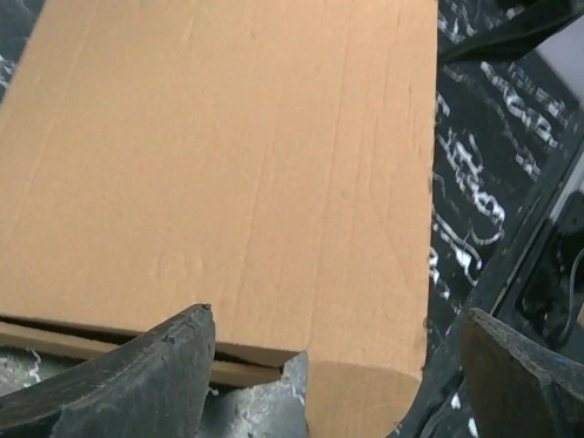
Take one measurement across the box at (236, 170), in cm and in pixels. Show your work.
Real size ≈ 24.3 cm
Edges: (9, 93), (429, 236)
Apparent size = sqrt((429 - 9)^2 + (236 - 93)^2) = 444 px
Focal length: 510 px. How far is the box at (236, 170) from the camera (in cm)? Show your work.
Depth = focal length * real size / apparent size = 510 * 24.3 / 444 = 27.9 cm
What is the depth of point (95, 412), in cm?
7.8
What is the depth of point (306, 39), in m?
0.321
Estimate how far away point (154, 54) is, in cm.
30.1
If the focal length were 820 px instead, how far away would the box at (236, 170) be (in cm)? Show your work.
Depth = focal length * real size / apparent size = 820 * 24.3 / 444 = 44.9 cm
